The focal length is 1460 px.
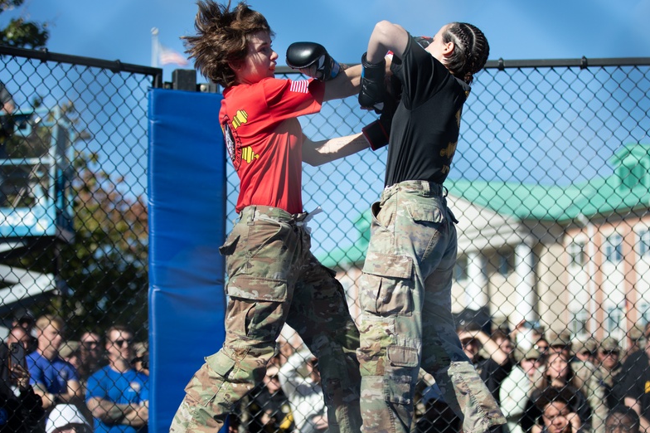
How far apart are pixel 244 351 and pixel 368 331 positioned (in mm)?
477

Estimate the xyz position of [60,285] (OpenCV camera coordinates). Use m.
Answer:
(-2.59, 0.68, 14.33)

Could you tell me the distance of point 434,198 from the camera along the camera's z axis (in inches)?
217

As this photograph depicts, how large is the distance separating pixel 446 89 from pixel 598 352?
20.2 ft

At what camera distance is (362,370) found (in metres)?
5.30

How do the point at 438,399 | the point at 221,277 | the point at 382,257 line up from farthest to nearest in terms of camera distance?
the point at 438,399 → the point at 221,277 → the point at 382,257

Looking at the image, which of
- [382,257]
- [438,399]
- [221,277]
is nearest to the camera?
[382,257]

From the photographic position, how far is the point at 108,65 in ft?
24.2

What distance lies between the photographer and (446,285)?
18.9ft

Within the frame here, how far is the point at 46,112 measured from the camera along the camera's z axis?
26.2ft

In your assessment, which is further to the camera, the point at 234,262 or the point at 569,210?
the point at 569,210

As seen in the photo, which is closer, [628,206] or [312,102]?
[312,102]

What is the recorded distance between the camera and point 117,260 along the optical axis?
934cm

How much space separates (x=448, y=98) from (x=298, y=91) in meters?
0.62

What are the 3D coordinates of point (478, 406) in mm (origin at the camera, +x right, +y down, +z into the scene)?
(571, 706, 5398)

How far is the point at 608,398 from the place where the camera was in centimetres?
916

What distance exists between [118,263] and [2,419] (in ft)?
5.45

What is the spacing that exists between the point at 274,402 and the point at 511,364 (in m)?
1.63

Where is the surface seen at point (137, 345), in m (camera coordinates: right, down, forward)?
(-1.29, 0.89, 10.06)

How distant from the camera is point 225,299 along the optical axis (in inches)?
280

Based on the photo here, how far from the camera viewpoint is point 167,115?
23.6ft

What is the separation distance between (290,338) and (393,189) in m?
12.9

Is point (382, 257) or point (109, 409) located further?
point (109, 409)
